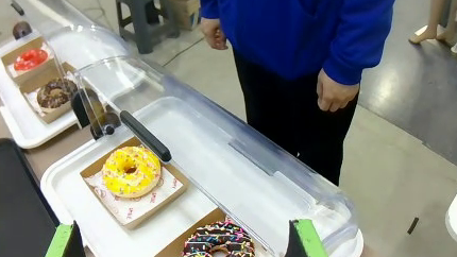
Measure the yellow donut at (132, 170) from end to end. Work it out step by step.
Physical size ≈ 9.5 cm
Edges: (102, 172), (161, 172)
Apparent size = 161 - 102 = 59 px
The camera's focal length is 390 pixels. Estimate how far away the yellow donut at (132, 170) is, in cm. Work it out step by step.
Distance from the camera = focal length * physical size / apparent size = 390 * 9.5 / 59 = 62.8 cm
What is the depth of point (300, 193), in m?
0.43
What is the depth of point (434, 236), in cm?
125.3
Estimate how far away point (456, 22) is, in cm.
210.5
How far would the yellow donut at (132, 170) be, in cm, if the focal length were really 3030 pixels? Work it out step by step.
Distance from the camera = focal length * physical size / apparent size = 3030 * 9.5 / 59 = 487.9 cm
